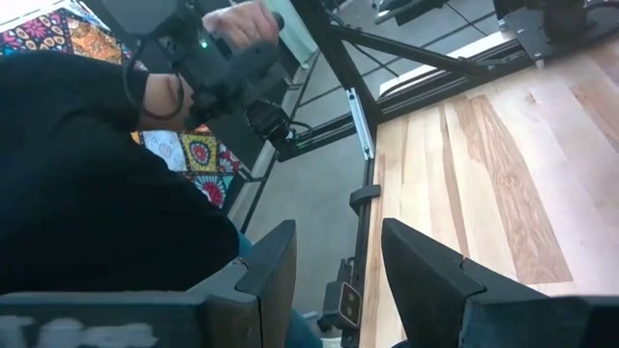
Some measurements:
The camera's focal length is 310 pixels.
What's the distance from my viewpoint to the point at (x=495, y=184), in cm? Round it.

43 centimeters.

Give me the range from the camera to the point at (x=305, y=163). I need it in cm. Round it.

258 centimeters.

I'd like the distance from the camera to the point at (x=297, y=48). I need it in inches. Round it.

151 inches.

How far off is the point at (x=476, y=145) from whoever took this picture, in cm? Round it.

50 centimeters.

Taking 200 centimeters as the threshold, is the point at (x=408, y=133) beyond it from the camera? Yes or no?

No.

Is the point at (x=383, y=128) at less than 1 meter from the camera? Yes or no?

Yes.

